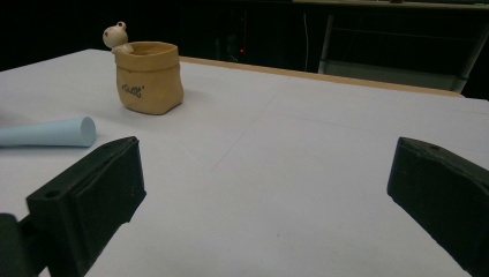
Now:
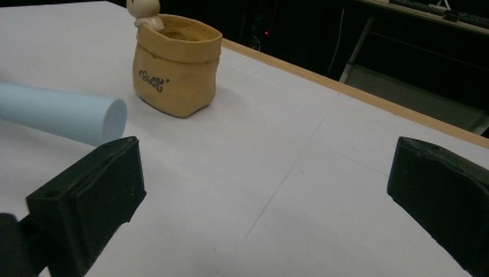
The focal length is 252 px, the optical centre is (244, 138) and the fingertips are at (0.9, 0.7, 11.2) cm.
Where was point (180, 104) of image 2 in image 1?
[156, 103]
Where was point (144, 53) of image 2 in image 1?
[122, 71]
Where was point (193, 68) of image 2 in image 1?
[159, 74]
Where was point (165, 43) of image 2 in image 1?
[135, 59]
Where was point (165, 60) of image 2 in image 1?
[138, 72]
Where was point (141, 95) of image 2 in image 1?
[126, 105]
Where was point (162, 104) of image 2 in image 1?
[143, 107]
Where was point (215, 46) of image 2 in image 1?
[173, 55]
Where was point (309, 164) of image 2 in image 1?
[261, 126]
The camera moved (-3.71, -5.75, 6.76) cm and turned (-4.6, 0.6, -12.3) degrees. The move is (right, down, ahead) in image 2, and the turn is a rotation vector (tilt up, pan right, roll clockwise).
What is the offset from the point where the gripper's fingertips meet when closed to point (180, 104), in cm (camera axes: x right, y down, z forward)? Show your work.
Same point in image 1: (156, 103)
Lens distortion: small
Corrected for the turn = (156, 103) rotated by (4.6, -0.6, 12.3) degrees = (163, 63)
Parallax in y = 63 - 104 = -41 px
Pixels from centre = 63 - 138 = -75 px
Depth = (focal length * move down - pixels from centre * move ahead) / parallax = (252 * (-5.75) - (-75) * 6.76) / (-41) = (-1449 - (-507)) / (-41) = -942 / (-41) = 23.0 cm
Right of the camera = (x - centre x) * depth / focal length = (180 - 244) * 23.0 / 252 = -5.8 cm
Down from the camera = (y - centre y) * depth / focal length = (104 - 138) * 23.0 / 252 = -3.1 cm
From the fingertips = (right, down, depth) - fingertips = (-5.8, -3.1, 23.0) - (0.9, 0.7, 11.2) = (-6.7, -3.8, 11.8) cm
Would the fingertips close on that exact spot? no
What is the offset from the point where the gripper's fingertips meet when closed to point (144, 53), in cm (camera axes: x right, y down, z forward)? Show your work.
Same point in image 1: (122, 71)
Lens distortion: small
Corrected for the turn = (122, 71) rotated by (4.6, -0.6, 12.3) degrees = (135, 23)
Parallax in y = 23 - 53 = -30 px
Pixels from centre = 23 - 138 = -115 px
Depth = (focal length * move down - pixels from centre * move ahead) / parallax = (252 * (-5.75) - (-115) * 6.76) / (-30) = (-1449 - (-777.4)) / (-30) = -671.6 / (-30) = 22.4 cm
Right of the camera = (x - centre x) * depth / focal length = (144 - 244) * 22.4 / 252 = -8.9 cm
Down from the camera = (y - centre y) * depth / focal length = (53 - 138) * 22.4 / 252 = -7.6 cm
From the fingertips = (right, down, depth) - fingertips = (-8.9, -7.6, 22.4) - (0.9, 0.7, 11.2) = (-9.8, -8.3, 11.2) cm
Would the fingertips close on that exact spot? no
